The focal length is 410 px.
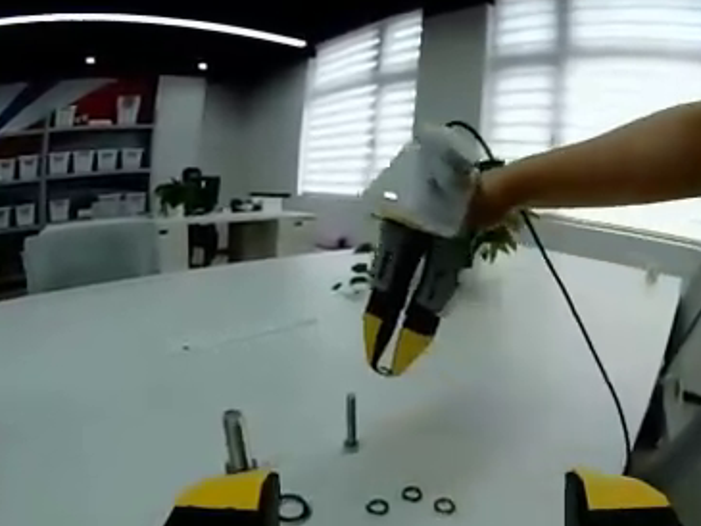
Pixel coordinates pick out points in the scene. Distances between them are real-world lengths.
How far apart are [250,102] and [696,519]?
17.499 ft

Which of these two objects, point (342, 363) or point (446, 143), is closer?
point (446, 143)

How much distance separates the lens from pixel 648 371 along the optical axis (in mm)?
529

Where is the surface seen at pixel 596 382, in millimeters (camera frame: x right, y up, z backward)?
(361, -175, -503)

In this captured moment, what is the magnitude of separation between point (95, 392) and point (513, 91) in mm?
2629

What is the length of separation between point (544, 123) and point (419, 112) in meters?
0.968

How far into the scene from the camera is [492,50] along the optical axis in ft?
7.814

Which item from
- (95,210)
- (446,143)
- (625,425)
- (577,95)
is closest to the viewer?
(446,143)

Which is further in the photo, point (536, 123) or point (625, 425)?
point (536, 123)

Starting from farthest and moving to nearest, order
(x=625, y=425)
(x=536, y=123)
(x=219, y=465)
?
(x=536, y=123)
(x=625, y=425)
(x=219, y=465)

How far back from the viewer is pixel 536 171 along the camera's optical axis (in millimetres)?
320

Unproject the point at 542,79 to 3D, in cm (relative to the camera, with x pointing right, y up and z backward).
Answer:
(113.8, 117.3, -213.8)

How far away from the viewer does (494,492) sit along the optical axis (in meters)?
0.298

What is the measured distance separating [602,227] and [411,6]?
91.53 inches

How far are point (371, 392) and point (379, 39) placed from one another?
345.0 cm

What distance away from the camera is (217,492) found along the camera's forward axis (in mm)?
92

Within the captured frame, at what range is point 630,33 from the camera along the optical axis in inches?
65.23

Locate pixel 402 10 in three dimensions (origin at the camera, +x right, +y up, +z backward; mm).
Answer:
(352, 2130, -2925)

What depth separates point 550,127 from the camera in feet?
7.009

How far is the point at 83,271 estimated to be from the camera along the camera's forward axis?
1332mm

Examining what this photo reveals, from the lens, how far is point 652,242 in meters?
1.698

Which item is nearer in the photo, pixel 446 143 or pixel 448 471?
pixel 446 143

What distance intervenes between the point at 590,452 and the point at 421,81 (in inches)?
114.98
